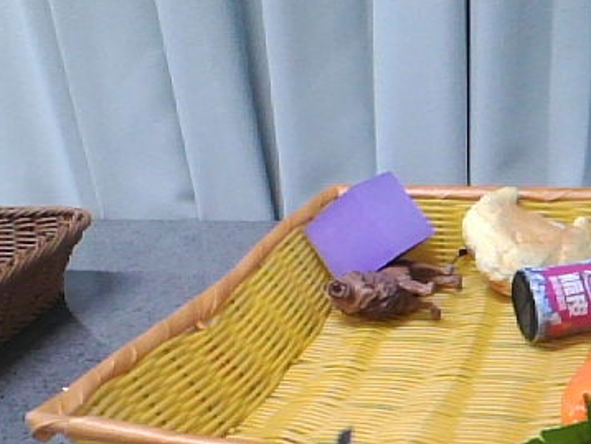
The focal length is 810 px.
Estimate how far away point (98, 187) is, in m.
0.872
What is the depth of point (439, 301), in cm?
59.7
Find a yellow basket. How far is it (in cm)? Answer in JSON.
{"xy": [238, 390], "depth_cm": 47.3}
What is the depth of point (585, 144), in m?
0.723
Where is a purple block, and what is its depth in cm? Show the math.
Pixel: (373, 223)
Edges: (321, 257), (411, 198)
Size in the image = √((411 - 321)² + (257 - 198)²) = 108 px
Actual size ≈ 8.0 cm
Distance from the camera = focal length × actual size / size in the image = 810 × 8.0 / 108 = 60.0 cm
